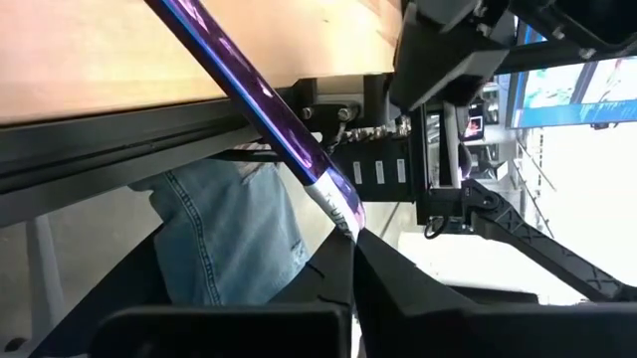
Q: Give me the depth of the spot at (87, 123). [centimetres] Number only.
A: 9.0
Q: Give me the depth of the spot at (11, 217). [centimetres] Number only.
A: 7.5
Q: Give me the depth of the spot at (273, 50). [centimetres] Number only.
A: 18.3
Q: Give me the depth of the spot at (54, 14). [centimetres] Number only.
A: 8.4
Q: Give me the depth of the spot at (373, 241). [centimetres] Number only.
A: 9.2
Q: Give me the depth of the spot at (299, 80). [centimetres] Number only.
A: 19.8
